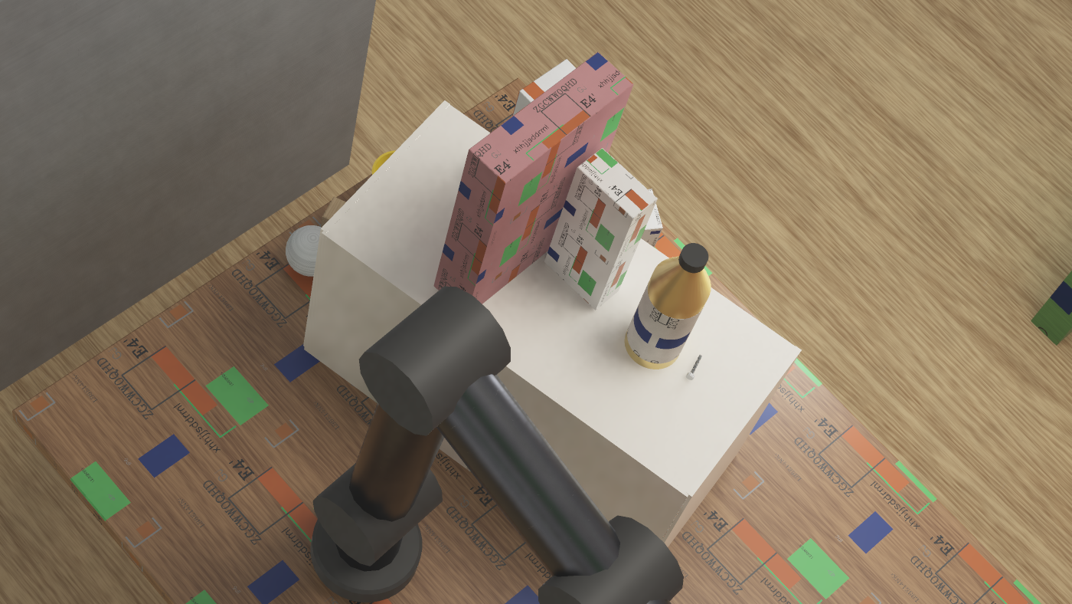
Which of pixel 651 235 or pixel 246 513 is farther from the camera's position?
pixel 651 235

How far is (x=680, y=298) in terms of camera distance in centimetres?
213.4

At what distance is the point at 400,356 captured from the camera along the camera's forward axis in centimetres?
187.2

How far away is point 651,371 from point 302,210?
4.040 ft

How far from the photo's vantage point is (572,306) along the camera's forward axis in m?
2.287

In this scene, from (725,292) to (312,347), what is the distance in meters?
0.575

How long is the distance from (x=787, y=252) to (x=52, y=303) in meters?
1.280

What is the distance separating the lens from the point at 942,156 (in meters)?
3.641

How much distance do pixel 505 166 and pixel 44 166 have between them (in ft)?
2.997

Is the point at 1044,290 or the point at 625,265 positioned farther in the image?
the point at 1044,290

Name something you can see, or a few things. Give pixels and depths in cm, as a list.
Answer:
- bottle [669, 308]: 214.6 cm

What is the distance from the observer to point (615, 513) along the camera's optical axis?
2.326 metres

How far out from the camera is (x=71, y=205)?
110.50 inches

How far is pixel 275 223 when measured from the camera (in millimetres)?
3328

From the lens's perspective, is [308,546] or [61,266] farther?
[61,266]

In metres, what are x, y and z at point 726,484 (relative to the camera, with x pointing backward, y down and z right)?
(-2.539, 0.235, 0.246)

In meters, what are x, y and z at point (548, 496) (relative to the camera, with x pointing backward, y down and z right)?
(-1.937, 0.191, 0.012)

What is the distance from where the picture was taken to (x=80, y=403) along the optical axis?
8.003ft
